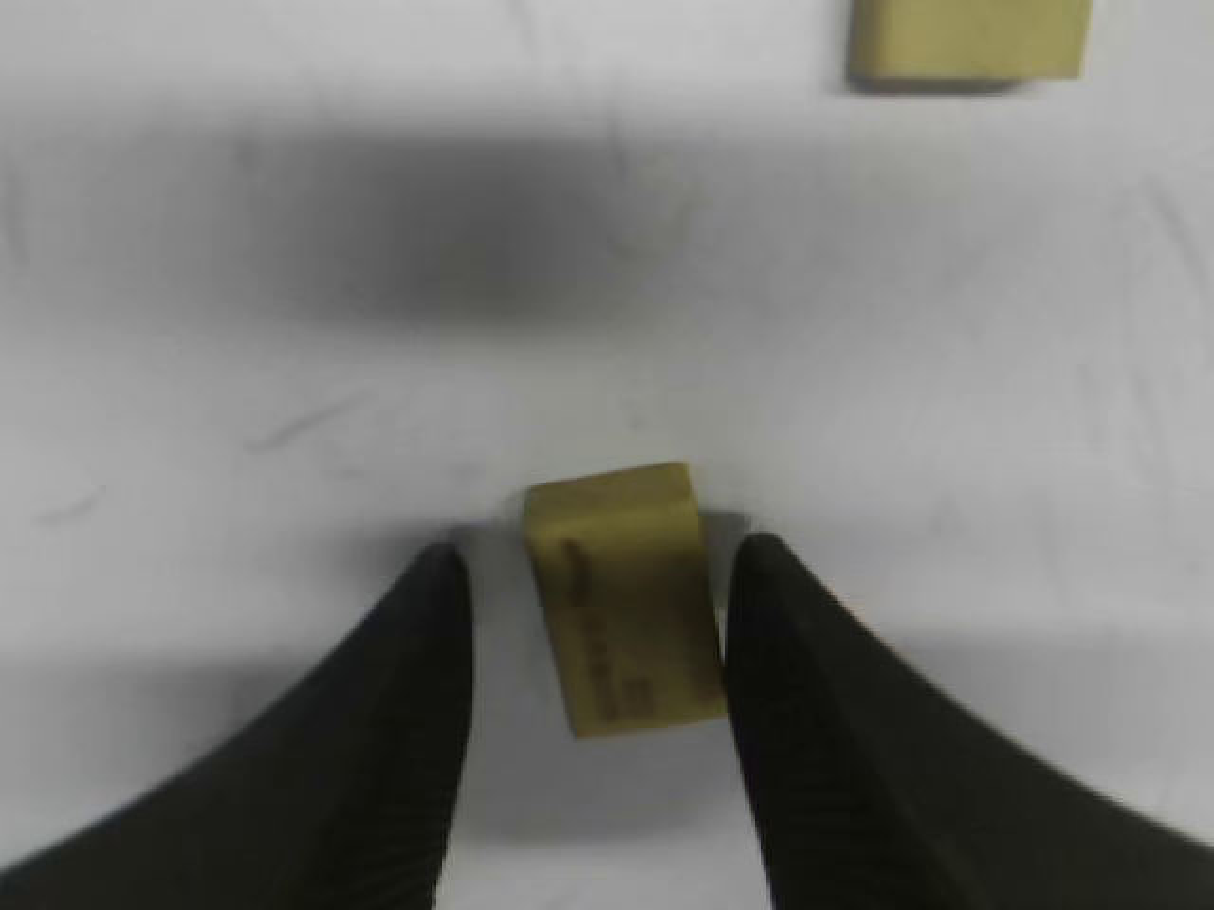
1. How wide is the small yellow block near (613, 539) from the gripper's point of view (cm)? Just the number.
2.0
2. What would a ruler say the small yellow block near (613, 539) is, lengthwise (cm)? Just the number.
3.3
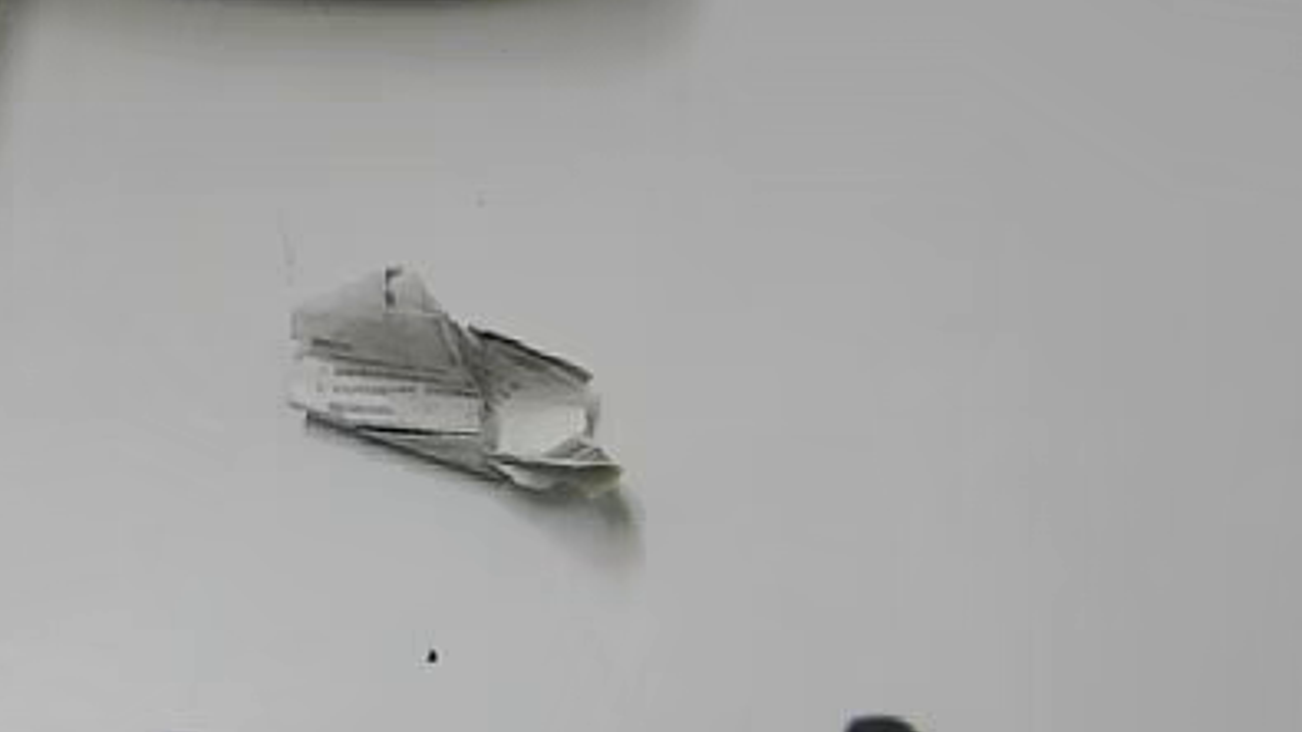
3. How wide is the paper from the gripper's point of view (cm)? Just the number.
3.3
4. What would a ruler say the paper is, lengthwise (cm)? Just the number.
7.7
